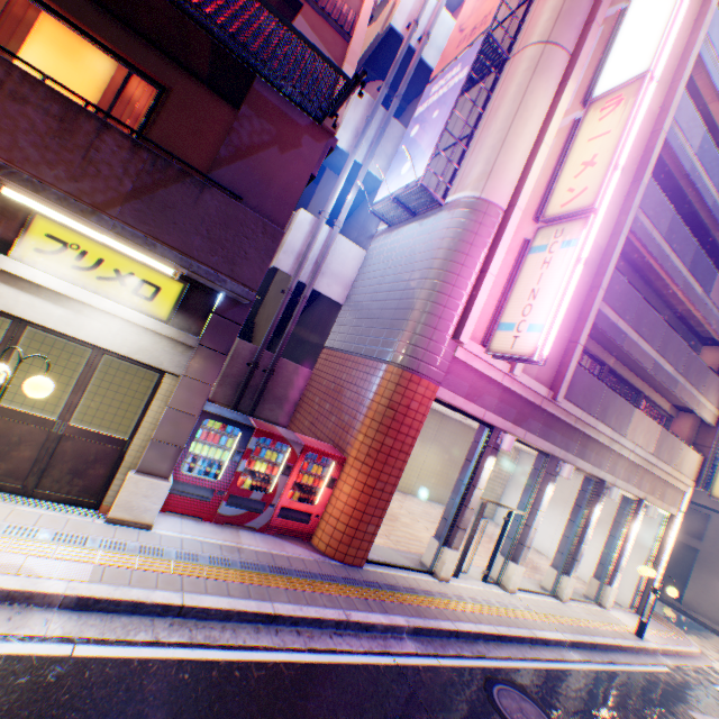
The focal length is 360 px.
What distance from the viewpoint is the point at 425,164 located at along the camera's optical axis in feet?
30.4

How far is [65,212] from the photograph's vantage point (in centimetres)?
477

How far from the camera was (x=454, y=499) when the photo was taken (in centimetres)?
992

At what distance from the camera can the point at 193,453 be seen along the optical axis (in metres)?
7.57

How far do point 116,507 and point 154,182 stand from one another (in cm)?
505

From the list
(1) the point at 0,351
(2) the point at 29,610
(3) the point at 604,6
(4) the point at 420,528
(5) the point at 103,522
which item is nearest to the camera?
(2) the point at 29,610

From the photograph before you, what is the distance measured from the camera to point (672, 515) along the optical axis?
1489 centimetres

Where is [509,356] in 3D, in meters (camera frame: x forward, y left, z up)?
(7.91, -3.30, 0.06)

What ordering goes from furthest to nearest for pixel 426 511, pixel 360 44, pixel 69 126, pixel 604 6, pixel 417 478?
pixel 417 478 → pixel 426 511 → pixel 604 6 → pixel 360 44 → pixel 69 126

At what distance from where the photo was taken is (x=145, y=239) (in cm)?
489

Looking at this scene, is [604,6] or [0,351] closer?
[0,351]

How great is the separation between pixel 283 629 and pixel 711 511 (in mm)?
27471

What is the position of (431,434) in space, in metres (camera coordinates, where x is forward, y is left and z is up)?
(18.22, -3.67, -3.79)

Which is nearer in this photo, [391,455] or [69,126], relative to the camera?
[69,126]

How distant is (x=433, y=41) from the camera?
12.9 metres

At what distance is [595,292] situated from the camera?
10289 millimetres

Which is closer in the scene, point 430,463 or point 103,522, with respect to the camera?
point 103,522

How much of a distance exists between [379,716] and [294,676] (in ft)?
4.02

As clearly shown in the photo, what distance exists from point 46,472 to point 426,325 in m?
7.48

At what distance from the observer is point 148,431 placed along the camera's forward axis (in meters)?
6.09

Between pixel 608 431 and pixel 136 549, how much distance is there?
12964 mm

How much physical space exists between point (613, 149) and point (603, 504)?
51.7 feet

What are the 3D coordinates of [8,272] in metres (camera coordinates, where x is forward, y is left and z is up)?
(4.97, 4.85, 1.20)
